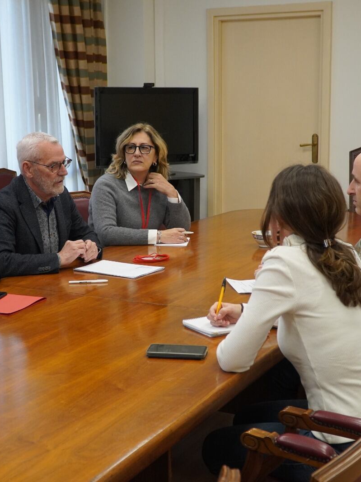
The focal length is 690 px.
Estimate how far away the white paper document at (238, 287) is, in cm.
258.0
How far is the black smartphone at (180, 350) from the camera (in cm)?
184.5
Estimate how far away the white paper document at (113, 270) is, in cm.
285.2
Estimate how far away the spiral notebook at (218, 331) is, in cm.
205.1
